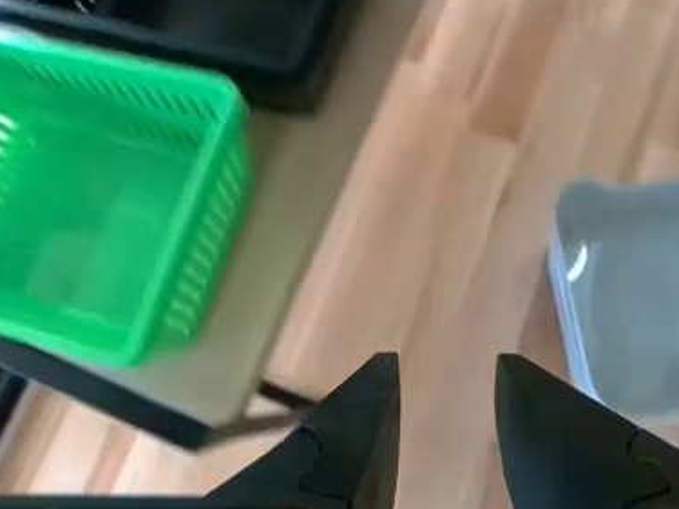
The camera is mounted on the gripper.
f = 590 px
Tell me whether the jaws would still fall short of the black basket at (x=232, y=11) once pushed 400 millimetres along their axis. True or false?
False
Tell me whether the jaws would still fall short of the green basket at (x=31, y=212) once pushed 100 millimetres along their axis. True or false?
True
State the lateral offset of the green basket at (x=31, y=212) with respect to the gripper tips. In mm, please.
Left 194 millimetres
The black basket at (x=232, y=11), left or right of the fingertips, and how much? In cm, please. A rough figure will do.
Left 11 centimetres
